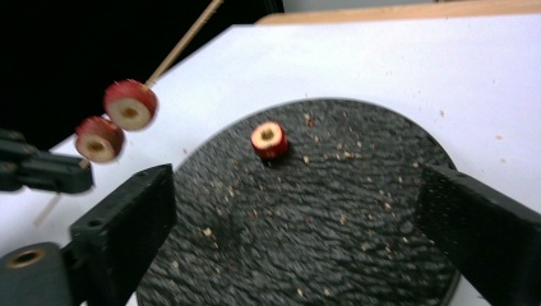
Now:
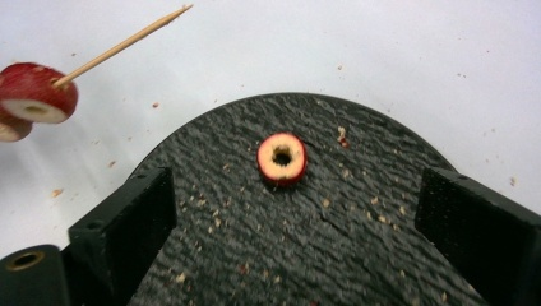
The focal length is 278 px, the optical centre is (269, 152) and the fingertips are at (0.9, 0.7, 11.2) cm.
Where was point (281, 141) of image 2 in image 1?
[265, 126]
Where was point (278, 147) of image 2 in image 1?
[263, 130]
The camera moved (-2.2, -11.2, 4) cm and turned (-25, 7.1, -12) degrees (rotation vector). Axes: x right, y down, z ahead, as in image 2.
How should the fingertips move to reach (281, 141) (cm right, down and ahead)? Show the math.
Match in image 1: (265, 126)
Lens distortion: small
Corrected for the turn = (265, 126) rotated by (25, -7.1, 12) degrees = (247, -15)
Disparity in y = -15 − 141 = -156 px
Pixels from centre = -15 − 152 = -167 px
Depth = (focal length × move down − pixels from centre × move ahead) ÷ disparity = (278 × (-11.2) − (-167) × 4) ÷ (-156) = (-3113.6 − (-668)) ÷ (-156) = -2445.6 ÷ (-156) = 15.7 cm
Right of the camera = (x − centre x) × depth ÷ focal length = (281 − 269) × 15.7 ÷ 278 = 0.7 cm
Down from the camera = (y − centre y) × depth ÷ focal length = (141 − 152) × 15.7 ÷ 278 = -0.6 cm
Offset = (right, down, depth) − fingertips = (0.7, -0.6, 15.7) − (0.9, 0.7, 11.2) = (-0.2, -1.3, 4.5) cm
Between the fingers? no
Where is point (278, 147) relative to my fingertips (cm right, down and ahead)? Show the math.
Match in image 1: (263, 130)
Lens distortion: small
Corrected for the turn = (263, 130) rotated by (25, -7.1, 12) degrees = (244, -11)
Disparity in y = -11 − 147 = -158 px
Pixels from centre = -11 − 152 = -163 px
Depth = (focal length × move down − pixels from centre × move ahead) ÷ disparity = (278 × (-11.2) − (-163) × 4) ÷ (-158) = (-3113.6 − (-652)) ÷ (-158) = -2461.6 ÷ (-158) = 15.6 cm
Right of the camera = (x − centre x) × depth ÷ focal length = (278 − 269) × 15.6 ÷ 278 = 0.5 cm
Down from the camera = (y − centre y) × depth ÷ focal length = (147 − 152) × 15.6 ÷ 278 = -0.3 cm
Offset = (right, down, depth) − fingertips = (0.5, -0.3, 15.6) − (0.9, 0.7, 11.2) = (-0.4, -1.0, 4.4) cm
Between the fingers? no
